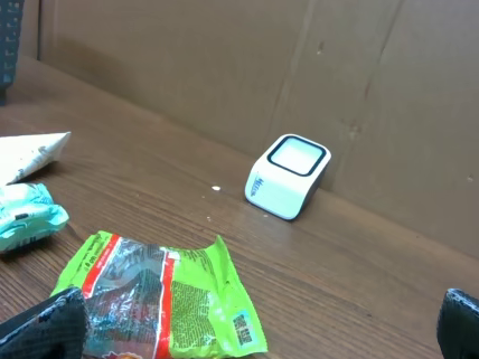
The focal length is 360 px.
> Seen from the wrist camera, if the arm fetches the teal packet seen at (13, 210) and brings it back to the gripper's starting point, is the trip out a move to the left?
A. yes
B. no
A.
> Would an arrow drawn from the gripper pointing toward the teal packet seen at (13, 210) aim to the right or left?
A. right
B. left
B.
